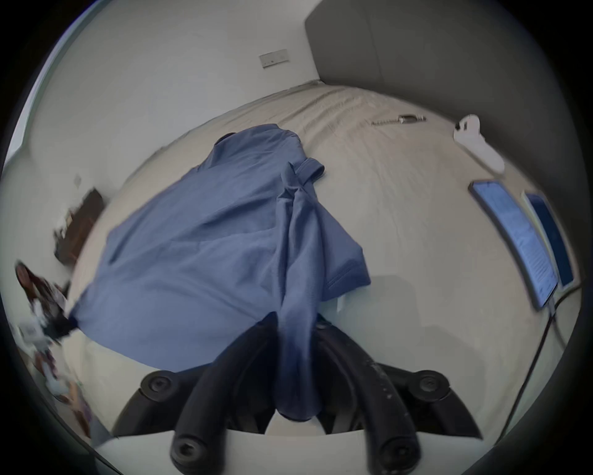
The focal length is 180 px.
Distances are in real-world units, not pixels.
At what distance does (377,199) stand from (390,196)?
14 mm

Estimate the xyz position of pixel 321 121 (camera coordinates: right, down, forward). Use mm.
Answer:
(52, -246, 316)

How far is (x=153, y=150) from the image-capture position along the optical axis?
95.5cm

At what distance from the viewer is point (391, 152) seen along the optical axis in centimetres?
19.4

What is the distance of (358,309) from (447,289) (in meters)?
0.070

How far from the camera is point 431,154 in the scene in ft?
0.577

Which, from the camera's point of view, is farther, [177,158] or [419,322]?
[177,158]

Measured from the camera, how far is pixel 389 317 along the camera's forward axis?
97mm

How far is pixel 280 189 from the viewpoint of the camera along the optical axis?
0.192 meters

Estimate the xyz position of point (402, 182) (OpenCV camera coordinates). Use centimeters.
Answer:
(11.3, -5.9, 15.9)

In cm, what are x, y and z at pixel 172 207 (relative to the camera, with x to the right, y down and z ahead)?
(-22.5, -5.6, 26.4)

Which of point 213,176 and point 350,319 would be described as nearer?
point 350,319

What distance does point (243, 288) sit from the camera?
132mm

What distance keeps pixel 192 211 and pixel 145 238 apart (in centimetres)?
12.9

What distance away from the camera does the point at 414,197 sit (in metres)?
0.144

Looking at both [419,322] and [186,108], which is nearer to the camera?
[419,322]

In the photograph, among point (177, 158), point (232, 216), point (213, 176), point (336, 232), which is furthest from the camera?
point (177, 158)

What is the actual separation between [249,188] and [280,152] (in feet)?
0.287

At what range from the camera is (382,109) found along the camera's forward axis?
0.307 m

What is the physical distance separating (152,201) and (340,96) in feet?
2.135

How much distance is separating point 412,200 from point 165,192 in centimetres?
46.0

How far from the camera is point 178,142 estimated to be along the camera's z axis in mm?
875

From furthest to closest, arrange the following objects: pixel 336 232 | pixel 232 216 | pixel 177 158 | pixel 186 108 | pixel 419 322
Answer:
pixel 186 108 → pixel 177 158 → pixel 232 216 → pixel 336 232 → pixel 419 322
